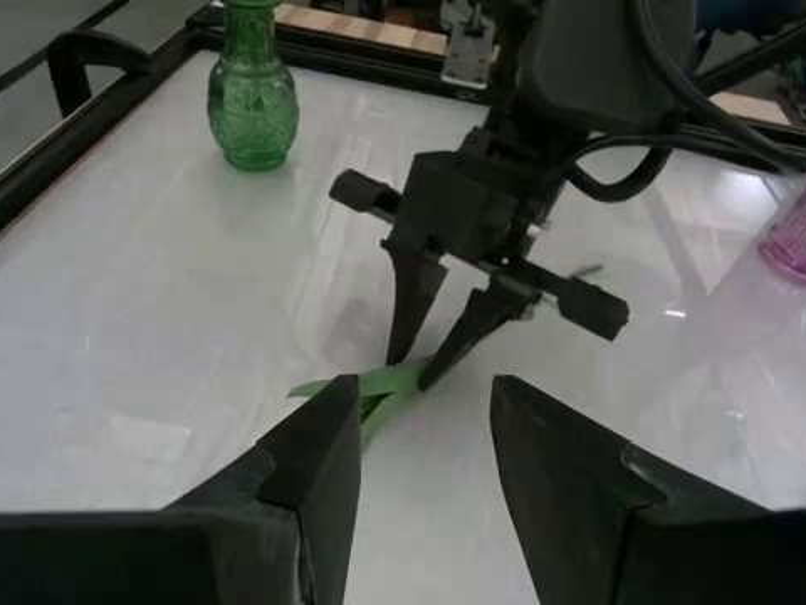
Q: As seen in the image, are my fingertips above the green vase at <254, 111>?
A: No.
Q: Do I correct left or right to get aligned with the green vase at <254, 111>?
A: For alignment with the green vase at <254, 111>, the direction of travel is left.
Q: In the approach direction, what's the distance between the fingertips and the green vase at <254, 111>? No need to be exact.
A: The along-axis distance from the fingertips to the green vase at <254, 111> works out to 14 in.
